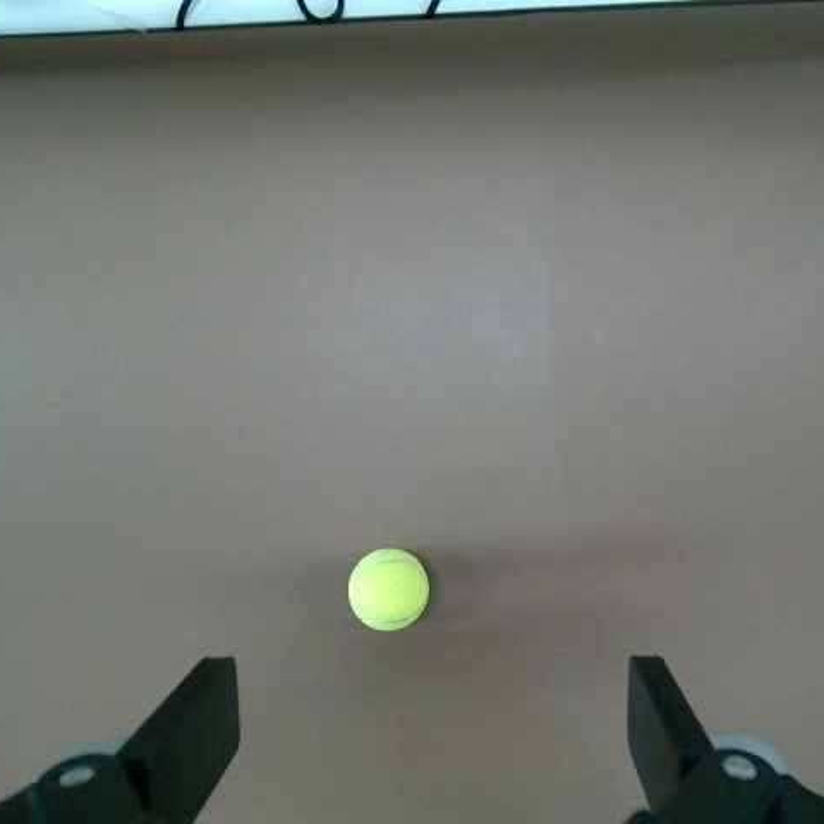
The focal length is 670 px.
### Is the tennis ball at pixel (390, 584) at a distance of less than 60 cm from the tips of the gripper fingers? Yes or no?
Yes.

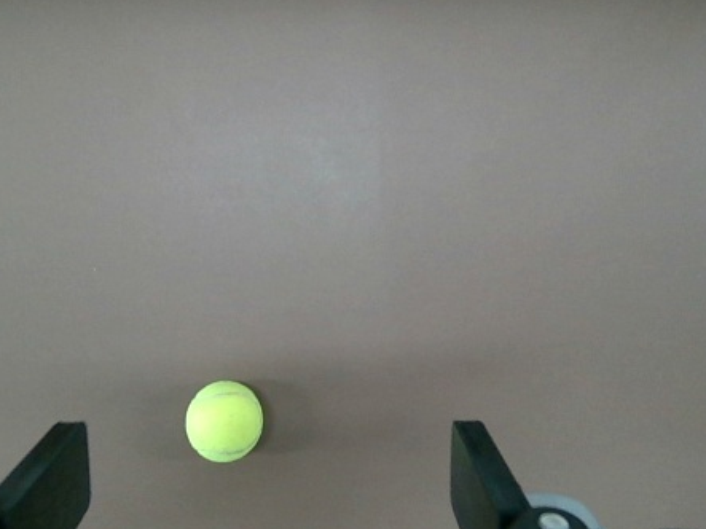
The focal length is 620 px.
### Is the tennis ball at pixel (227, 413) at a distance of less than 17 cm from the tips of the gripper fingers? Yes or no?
No.

